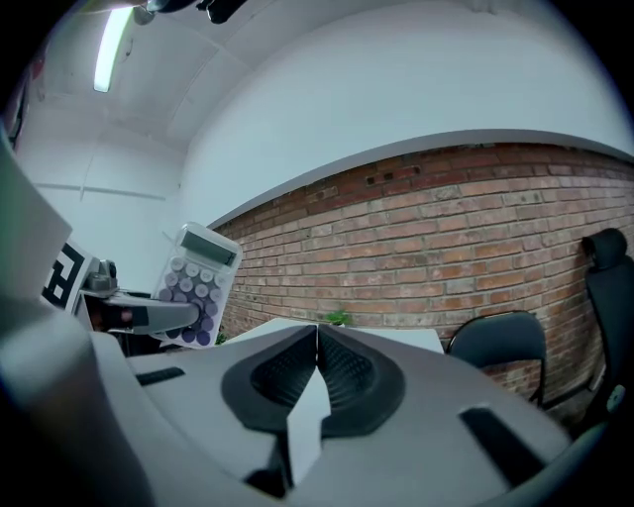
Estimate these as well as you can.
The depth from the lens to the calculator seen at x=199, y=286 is 14.9 centimeters.
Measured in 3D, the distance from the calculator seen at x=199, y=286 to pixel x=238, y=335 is 124.3 centimeters.
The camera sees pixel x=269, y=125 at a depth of 67.0 centimeters.
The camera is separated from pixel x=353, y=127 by 45.4 centimeters.
